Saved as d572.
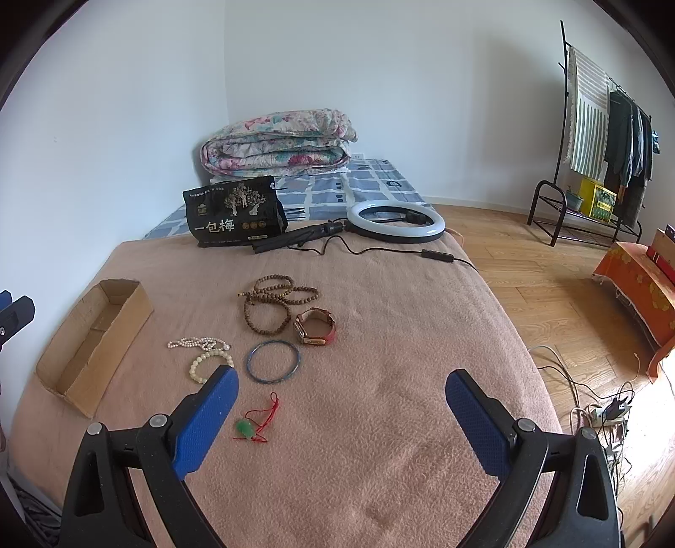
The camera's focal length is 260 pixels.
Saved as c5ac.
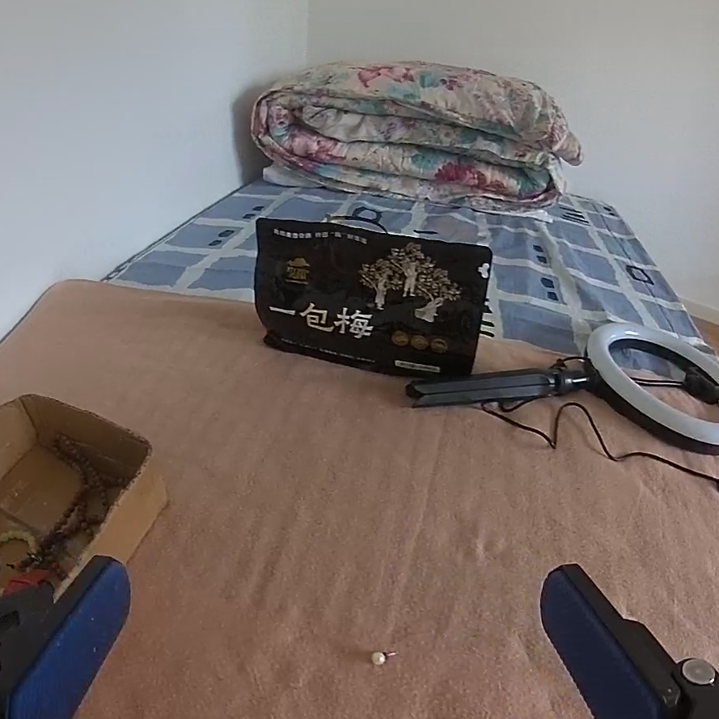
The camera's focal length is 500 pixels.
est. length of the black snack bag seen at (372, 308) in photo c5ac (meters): 0.239
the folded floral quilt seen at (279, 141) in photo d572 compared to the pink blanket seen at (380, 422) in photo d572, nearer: pink blanket
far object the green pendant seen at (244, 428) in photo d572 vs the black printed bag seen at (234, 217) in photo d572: black printed bag
